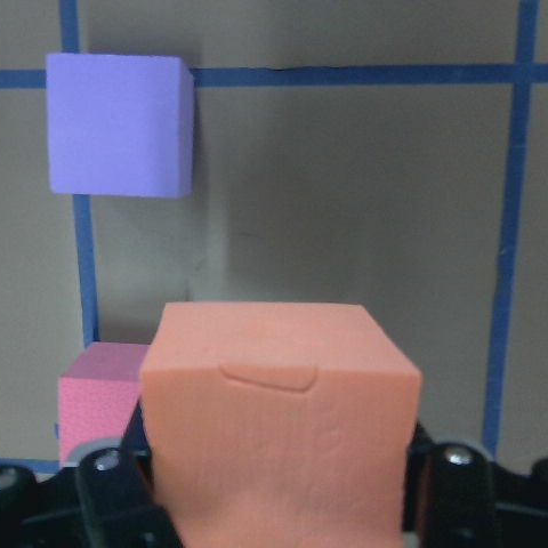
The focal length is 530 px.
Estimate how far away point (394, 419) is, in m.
0.120
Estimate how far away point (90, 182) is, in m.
0.243
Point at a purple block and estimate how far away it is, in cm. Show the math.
Position in the image: (120, 109)
Opposite edges: (116, 194), (121, 56)
Size in the image = √((121 − 116)² + (194 − 56)²) = 138 px
Real size ≈ 6.0 cm
Distance from the camera = focal length × real size ÷ size in the image = 530 × 6.0 ÷ 138 = 23.0 cm
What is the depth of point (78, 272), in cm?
31.7
